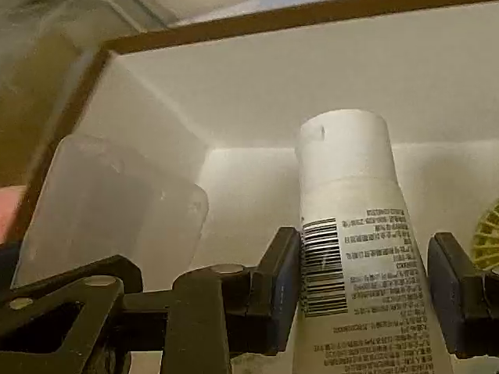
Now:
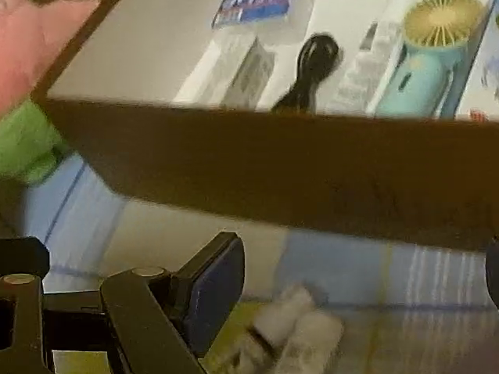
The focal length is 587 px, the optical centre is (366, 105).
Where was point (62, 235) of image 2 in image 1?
out of view
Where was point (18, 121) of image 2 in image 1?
out of view
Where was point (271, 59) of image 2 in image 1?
hidden
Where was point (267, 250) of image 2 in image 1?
out of view
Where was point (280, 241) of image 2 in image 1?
out of view
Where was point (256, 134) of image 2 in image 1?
out of view
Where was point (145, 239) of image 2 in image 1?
out of view
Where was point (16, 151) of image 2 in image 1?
out of view
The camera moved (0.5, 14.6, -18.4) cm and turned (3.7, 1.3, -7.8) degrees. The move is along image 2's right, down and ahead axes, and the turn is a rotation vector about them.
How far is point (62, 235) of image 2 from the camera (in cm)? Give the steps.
Match in image 1: out of view, so can't triangulate
Depth ≈ 42.2 cm
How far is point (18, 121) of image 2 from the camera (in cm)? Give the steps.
Match in image 1: out of view, so can't triangulate
Depth ≈ 41.8 cm
